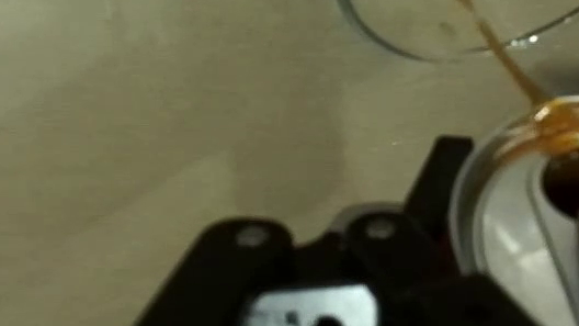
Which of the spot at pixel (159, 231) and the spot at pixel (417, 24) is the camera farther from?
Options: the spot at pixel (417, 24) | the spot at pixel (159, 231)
the spot at pixel (159, 231)
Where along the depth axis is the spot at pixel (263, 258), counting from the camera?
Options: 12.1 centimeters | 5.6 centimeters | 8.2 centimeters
12.1 centimeters
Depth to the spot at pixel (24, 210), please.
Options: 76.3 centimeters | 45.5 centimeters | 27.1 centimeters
45.5 centimeters
